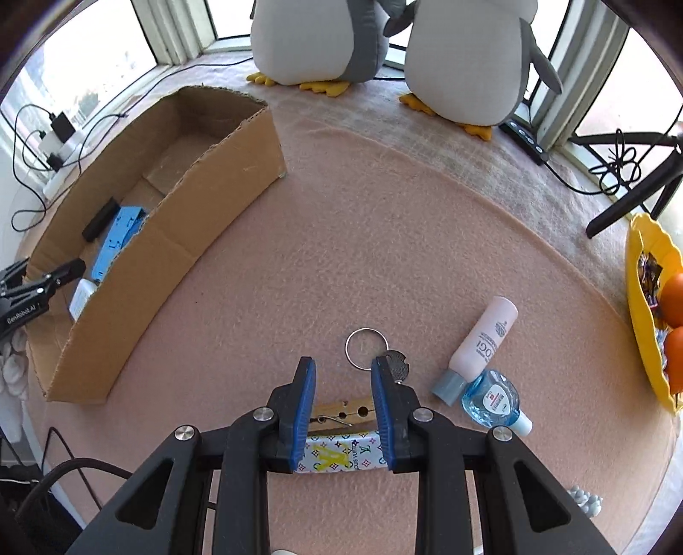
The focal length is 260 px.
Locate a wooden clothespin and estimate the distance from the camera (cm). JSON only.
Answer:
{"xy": [341, 414], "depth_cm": 13.0}

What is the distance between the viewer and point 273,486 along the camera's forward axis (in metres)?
0.12

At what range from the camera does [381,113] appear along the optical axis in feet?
0.71

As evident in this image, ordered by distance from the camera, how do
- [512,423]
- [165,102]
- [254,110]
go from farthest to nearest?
[165,102], [254,110], [512,423]

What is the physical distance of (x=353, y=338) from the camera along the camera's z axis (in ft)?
0.50

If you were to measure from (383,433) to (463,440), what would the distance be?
27mm

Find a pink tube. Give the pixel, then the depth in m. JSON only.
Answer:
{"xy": [482, 341], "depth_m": 0.130}

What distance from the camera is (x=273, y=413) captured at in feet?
0.25

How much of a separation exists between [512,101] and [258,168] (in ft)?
0.77

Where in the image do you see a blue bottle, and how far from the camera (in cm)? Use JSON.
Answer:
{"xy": [490, 399], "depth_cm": 12.1}

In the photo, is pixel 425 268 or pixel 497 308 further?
pixel 425 268

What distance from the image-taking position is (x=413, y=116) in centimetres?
21.6

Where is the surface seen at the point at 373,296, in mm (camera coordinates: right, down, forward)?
(19, -1, 159)

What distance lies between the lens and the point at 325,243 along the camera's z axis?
0.17 metres

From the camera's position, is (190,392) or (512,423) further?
(190,392)

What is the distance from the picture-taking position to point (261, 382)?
0.14 m

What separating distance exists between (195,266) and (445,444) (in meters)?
0.18

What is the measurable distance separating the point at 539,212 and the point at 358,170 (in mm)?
167

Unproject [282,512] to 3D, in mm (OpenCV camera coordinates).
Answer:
(-37, 132, 119)

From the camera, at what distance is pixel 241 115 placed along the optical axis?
0.517ft

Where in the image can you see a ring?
[366,346]
